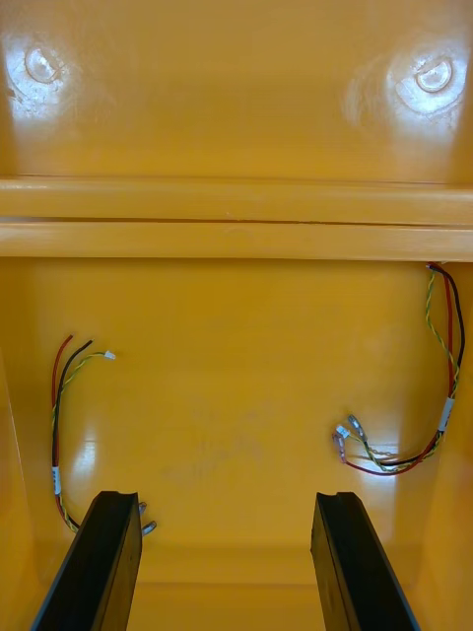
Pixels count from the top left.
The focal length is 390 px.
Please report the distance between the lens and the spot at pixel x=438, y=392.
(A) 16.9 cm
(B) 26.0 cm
(B) 26.0 cm
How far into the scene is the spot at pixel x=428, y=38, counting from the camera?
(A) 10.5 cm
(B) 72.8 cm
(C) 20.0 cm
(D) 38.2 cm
(C) 20.0 cm
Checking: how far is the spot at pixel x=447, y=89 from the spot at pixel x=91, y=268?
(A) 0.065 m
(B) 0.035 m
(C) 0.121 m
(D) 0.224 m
(D) 0.224 m
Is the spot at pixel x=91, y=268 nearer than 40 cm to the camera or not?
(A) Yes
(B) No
(A) Yes
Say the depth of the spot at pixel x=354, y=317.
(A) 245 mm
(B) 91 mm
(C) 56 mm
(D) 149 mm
(A) 245 mm
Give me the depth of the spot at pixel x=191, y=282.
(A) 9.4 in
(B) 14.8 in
(A) 9.4 in
